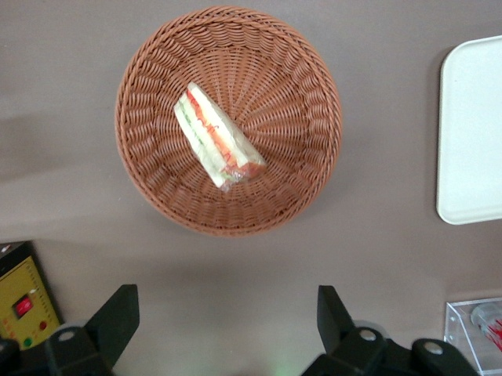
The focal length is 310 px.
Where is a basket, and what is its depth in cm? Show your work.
Location: (302, 82)
Opposite edges: (147, 41), (309, 203)
Apparent span = √((309 − 147)² + (203 − 41)²) = 229 px
Physical span ≈ 28.7 cm
Distance from the camera = focal length × physical span / apparent span = 310 × 28.7 / 229 = 38.9 cm
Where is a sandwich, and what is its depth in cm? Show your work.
Location: (216, 136)
Opposite edges: (194, 152), (232, 121)
Apparent span = √((232 − 194)² + (152 − 121)²) = 49 px
Physical span ≈ 5.7 cm
Distance from the camera = focal length × physical span / apparent span = 310 × 5.7 / 49 = 36.1 cm
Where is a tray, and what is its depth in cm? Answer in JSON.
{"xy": [475, 133], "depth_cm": 43.9}
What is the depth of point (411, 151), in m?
0.450
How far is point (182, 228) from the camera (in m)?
0.497
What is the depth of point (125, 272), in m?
0.526
